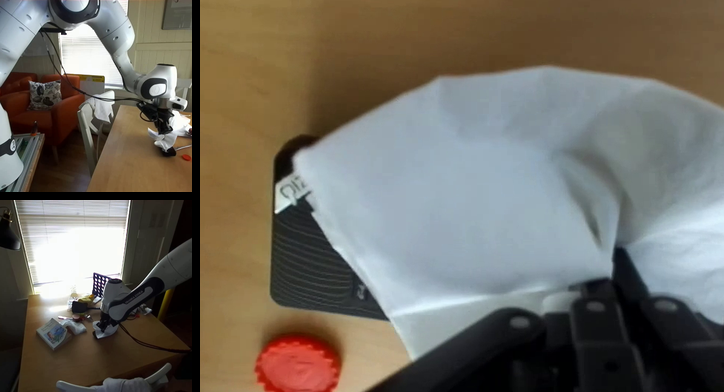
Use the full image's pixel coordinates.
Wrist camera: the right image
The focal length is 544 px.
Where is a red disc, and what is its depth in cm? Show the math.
Position in the image: (299, 368)
Endpoints: (256, 359), (339, 376)
Size in the image = √((339 − 256)² + (376 − 359)²) = 85 px
Physical size ≈ 3.2 cm
Distance from the camera = focal length × physical size ÷ size in the image = 544 × 3.2 ÷ 85 = 20.5 cm
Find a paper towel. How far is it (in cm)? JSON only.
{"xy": [471, 193], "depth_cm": 15.7}
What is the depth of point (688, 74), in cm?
17.3
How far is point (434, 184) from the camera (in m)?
0.158
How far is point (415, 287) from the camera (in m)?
0.163
